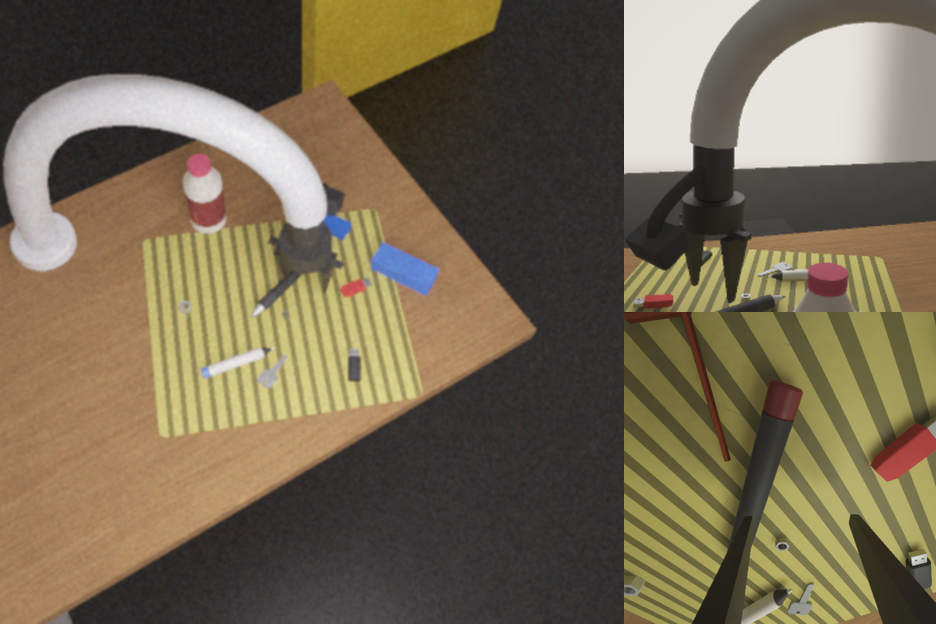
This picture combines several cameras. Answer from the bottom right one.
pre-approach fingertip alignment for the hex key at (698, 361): left by 5 centimetres and up by 8 centimetres
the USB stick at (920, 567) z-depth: 15 centimetres
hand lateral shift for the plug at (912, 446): right by 6 centimetres
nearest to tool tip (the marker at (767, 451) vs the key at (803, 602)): the marker
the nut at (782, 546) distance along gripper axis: 2 centimetres
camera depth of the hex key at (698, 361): 8 centimetres
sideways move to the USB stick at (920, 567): right by 10 centimetres
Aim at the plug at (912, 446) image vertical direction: up
